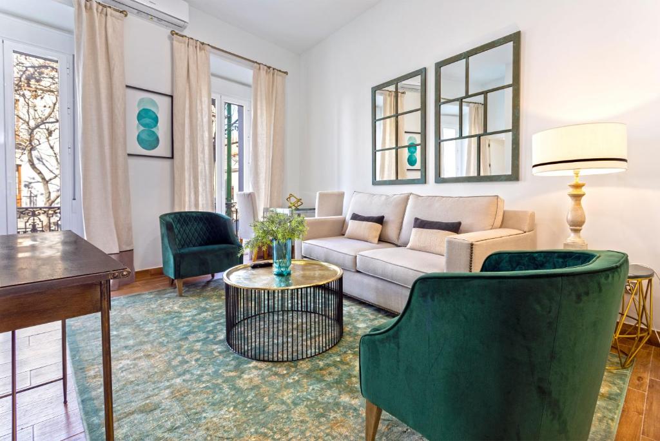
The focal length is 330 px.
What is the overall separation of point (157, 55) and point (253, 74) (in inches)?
48.7

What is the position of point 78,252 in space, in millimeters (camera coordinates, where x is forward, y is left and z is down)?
(1146, 871, 112)

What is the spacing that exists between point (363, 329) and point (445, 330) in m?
1.52

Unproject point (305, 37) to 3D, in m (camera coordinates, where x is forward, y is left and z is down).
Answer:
(4.59, 0.35, -2.55)

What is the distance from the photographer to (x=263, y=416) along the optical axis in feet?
4.58

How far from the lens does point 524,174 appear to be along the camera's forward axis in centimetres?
266

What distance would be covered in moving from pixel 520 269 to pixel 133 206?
12.2ft

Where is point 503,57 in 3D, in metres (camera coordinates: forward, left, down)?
(2.74, -1.44, -1.35)

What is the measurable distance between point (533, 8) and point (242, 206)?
11.4ft

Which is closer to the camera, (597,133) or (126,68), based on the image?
(597,133)

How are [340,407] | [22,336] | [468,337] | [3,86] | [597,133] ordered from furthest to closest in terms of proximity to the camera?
[3,86], [22,336], [597,133], [340,407], [468,337]

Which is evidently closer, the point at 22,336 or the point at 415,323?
the point at 415,323

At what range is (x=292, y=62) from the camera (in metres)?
5.07

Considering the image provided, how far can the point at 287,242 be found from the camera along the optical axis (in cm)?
218

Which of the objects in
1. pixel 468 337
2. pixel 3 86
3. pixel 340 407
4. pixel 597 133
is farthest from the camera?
pixel 3 86

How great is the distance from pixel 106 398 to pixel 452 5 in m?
3.75

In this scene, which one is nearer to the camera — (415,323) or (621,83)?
(415,323)

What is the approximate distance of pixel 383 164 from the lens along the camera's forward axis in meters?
3.82

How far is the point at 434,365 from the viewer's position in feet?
2.91

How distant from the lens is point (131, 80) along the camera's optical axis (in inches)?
139

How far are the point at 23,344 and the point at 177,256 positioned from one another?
3.80ft

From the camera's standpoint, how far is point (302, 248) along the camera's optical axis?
11.1ft

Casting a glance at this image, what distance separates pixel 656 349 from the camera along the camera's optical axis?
2.02 m
